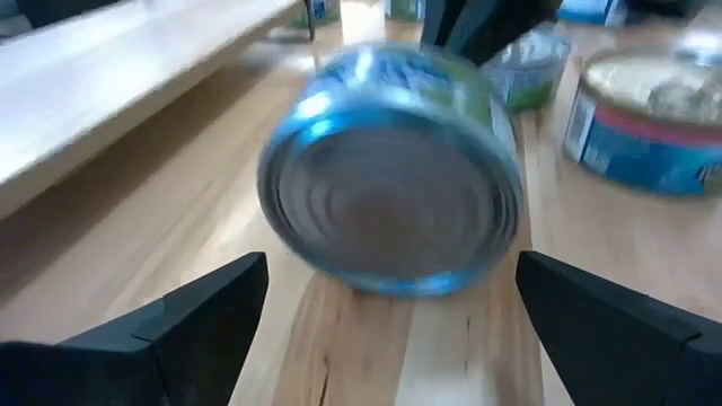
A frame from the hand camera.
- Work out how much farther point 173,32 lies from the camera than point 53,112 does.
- That's about 9.9 cm.
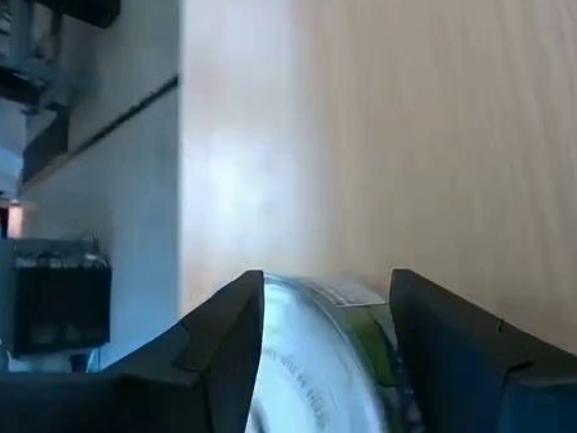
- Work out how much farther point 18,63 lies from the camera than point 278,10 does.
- That's about 283.6 cm.
